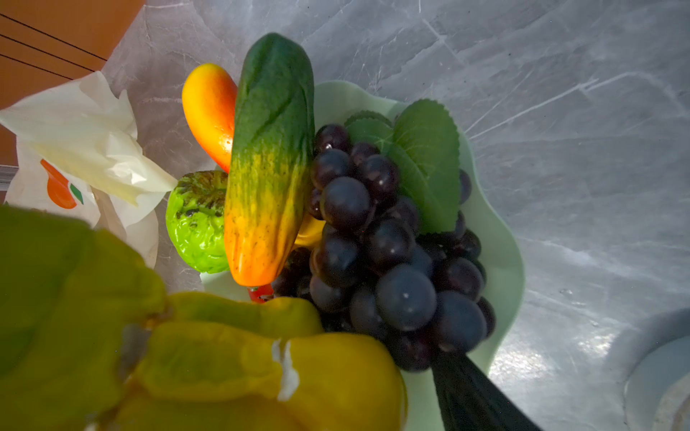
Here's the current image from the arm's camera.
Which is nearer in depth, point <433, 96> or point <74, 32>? point <433, 96>
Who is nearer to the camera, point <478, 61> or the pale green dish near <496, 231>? the pale green dish near <496, 231>
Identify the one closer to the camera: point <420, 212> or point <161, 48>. point <420, 212>
